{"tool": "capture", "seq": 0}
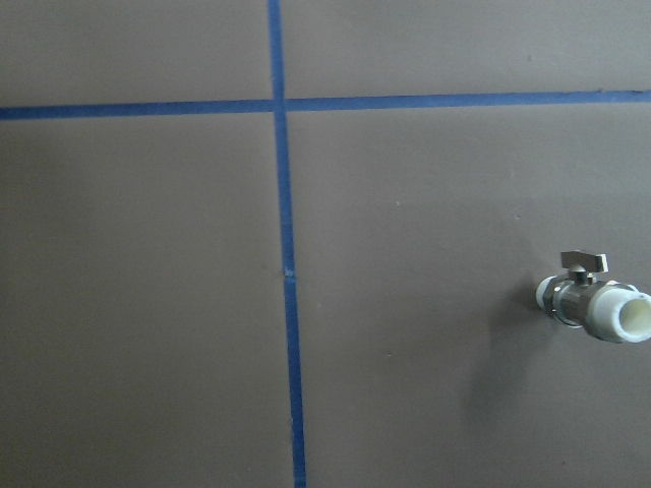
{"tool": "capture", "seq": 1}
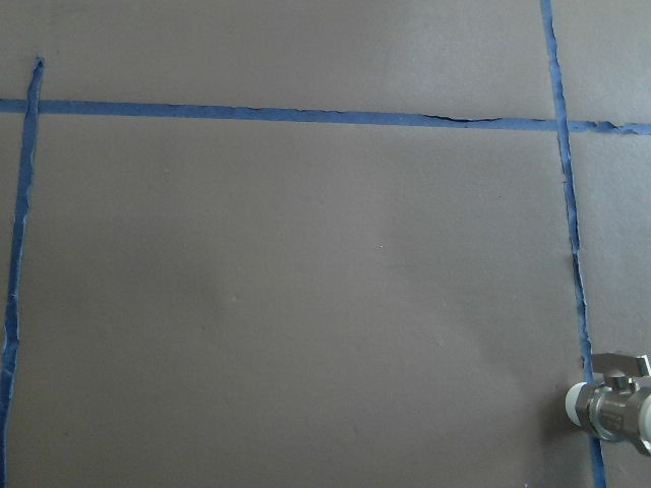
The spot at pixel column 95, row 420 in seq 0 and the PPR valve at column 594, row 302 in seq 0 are 38.3 cm apart.
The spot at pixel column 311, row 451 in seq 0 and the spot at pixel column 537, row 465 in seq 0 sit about 18.9 cm from each other.
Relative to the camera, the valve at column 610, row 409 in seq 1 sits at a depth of 29.7 cm.
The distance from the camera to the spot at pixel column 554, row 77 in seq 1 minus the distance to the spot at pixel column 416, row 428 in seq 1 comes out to 6.1 cm.
